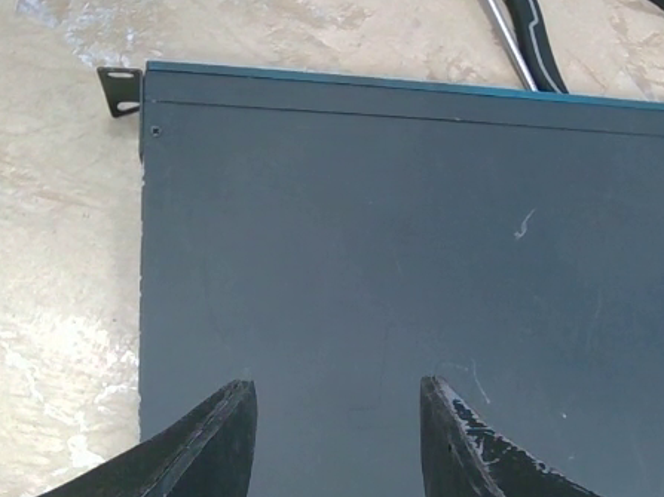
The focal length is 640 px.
Estimate depth: point x=0, y=336. Report lengths in centimetres. Reply in plain English.
Close to 30.5 cm.
Work out how far the flat dark case at pixel x=536, y=291 is from the camera's viewpoint. Report lengths in centimetres. Reply in plain English.
It's 31.6 cm away.
Based on this photo, what's the distance between the flat dark case at pixel x=536, y=291 and point x=464, y=310 in centimetres? Reply in plain English.
4.1 cm
I need to know which of point x=352, y=57 and point x=421, y=166 is farther from the camera. Reply in plain English.
Point x=352, y=57 is the more distant one.
If you measured straight from point x=352, y=57 to point x=20, y=399 with a ruler, what would you get in centimetres? Reply in plain English.
approx 24.9 cm
is point x=57, y=135 closer than 14 cm to the camera
Nope.
Estimate the distance from the camera to point x=464, y=310. Report lengths in centimetres. Reply in plain English.
I'd estimate 30.6 cm.
Quick sanity check: point x=291, y=331 more than 20 cm out from the camera?
Yep.
